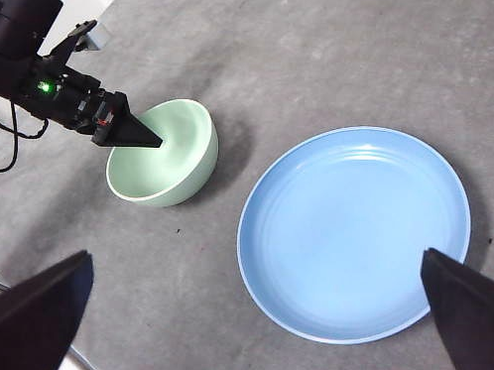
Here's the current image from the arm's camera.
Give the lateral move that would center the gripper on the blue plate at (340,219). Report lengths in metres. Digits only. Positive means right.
0.076
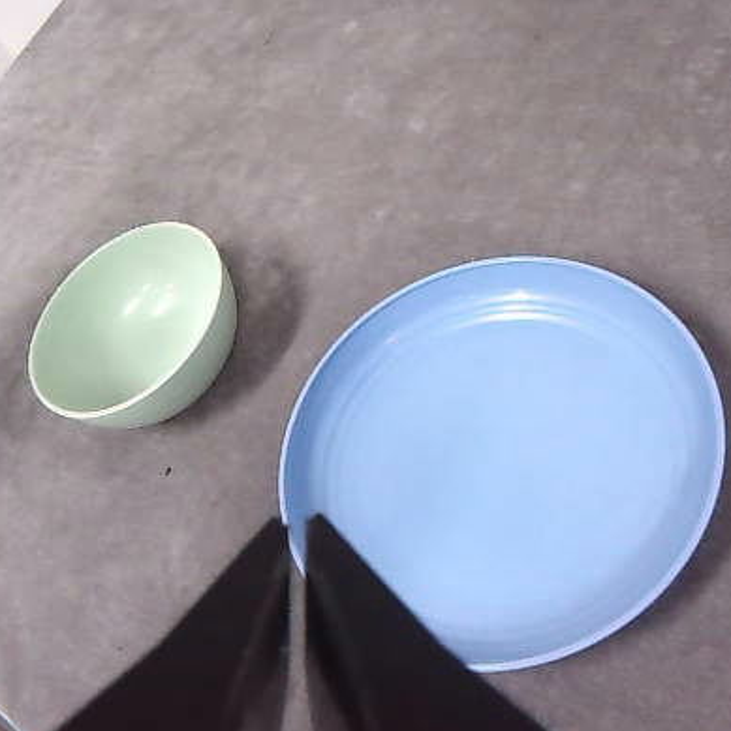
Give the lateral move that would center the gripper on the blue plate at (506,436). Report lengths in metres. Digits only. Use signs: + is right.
0.100
